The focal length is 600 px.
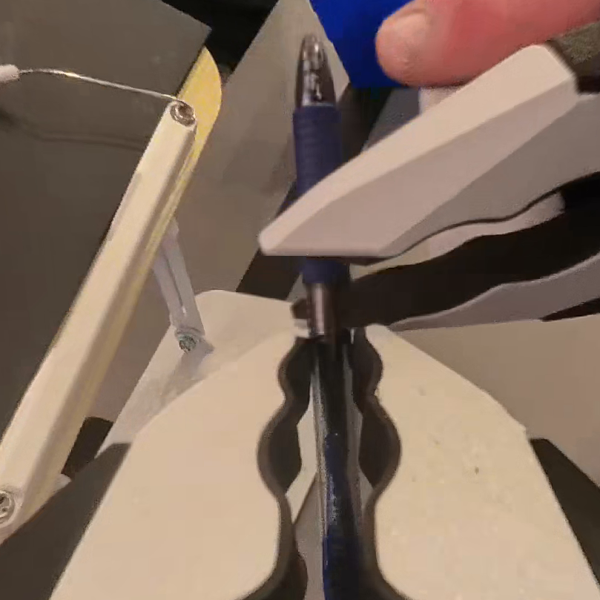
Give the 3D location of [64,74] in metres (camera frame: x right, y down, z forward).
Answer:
(-0.107, -0.100, 0.298)

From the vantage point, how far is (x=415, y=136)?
116 millimetres

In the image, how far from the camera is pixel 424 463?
0.282ft

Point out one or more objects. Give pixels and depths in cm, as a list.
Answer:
- blue pen (330, 483): 13.2 cm

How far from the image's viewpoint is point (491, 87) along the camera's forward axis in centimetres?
11.2

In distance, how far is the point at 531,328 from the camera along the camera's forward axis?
36.1 cm

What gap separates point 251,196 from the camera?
534 millimetres

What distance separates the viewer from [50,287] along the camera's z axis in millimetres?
253

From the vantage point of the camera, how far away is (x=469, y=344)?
371mm

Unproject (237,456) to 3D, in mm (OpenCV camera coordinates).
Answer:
(-9, 24, 89)

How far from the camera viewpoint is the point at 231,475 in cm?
8.5
